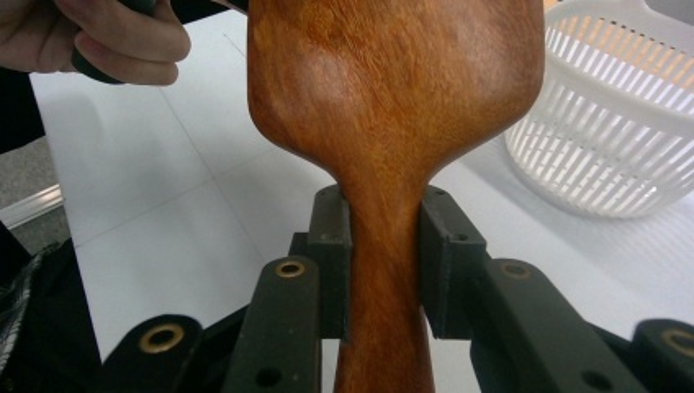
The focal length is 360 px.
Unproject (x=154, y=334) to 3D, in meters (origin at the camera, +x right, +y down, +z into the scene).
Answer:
(-0.032, 0.023, 0.059)

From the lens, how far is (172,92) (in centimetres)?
35.3

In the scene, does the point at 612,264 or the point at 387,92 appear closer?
the point at 387,92

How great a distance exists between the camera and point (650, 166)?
20.0cm

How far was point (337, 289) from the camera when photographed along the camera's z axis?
6.9 cm

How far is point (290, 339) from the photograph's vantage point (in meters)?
0.052

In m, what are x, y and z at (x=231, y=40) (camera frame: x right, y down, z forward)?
(-0.131, -0.178, 0.404)

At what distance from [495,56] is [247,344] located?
0.072 m

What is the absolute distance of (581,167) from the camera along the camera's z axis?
22.6 cm

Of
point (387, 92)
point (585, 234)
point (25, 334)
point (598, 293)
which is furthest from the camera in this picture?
point (25, 334)

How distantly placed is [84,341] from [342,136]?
1.004 ft

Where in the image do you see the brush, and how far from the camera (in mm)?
(393, 99), 75 mm

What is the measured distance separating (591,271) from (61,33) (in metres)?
0.334

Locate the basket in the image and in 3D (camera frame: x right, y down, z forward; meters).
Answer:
(604,123), at (0.145, -0.041, 0.199)

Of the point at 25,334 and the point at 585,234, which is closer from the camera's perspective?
the point at 585,234

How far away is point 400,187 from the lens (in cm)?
7.7

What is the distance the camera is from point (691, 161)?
0.192 m

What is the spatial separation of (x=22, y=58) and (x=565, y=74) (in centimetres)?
28.9

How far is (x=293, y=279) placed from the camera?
0.066 meters
